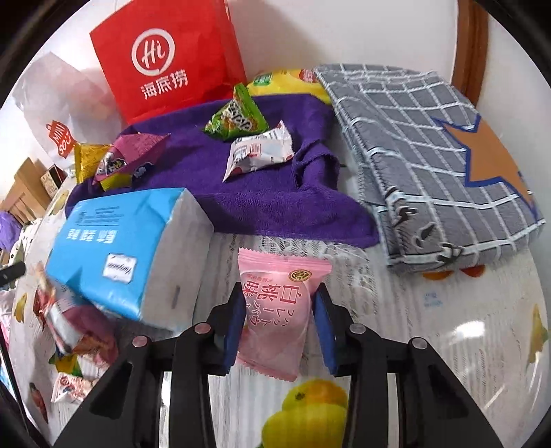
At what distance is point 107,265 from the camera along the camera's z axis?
0.093 m

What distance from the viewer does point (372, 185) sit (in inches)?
6.22

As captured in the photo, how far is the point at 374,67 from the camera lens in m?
0.244

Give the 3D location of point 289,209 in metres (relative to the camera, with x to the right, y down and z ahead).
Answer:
(0.006, -0.016, 0.139)

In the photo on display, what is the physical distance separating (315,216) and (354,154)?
104mm

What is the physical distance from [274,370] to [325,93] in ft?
1.098

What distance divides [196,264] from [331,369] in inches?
4.43

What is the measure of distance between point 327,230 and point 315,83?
260 millimetres

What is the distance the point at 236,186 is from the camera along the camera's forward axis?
0.192 metres

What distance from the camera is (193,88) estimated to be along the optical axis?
247 millimetres

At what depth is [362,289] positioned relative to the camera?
13.2cm

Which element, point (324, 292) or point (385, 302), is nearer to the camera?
point (324, 292)

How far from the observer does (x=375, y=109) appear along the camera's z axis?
0.673ft

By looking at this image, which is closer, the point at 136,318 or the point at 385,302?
the point at 136,318

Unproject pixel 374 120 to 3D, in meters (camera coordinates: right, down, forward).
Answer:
(0.089, -0.106, 0.163)

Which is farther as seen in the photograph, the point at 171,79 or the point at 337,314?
the point at 171,79

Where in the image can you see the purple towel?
(261, 193)

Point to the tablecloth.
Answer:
[447, 344]

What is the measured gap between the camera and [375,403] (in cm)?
4.1
